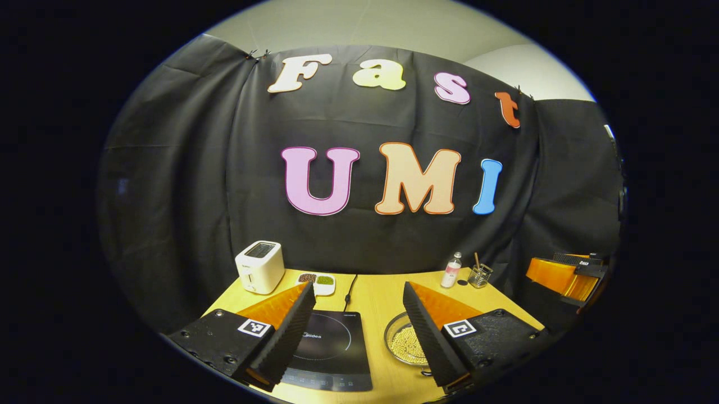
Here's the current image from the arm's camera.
From the camera's viewpoint, is point 390,208 closer in than point 319,325? Write 1 for yes and 0 for no.
=> 0
From the camera's viewpoint, is point 396,269 closer in than point 263,173? Write 1 for yes and 0 for no.
=> 0
how far away is point 367,112 from the camera in this shot
Give it in cm. Just the number.
=> 59.1
Please give distance of point 319,325 from point 303,203. Give it in cm. Just the number.
=> 47.4
Give me the depth of point 273,93. Give it in cm. Just the number.
=> 56.4
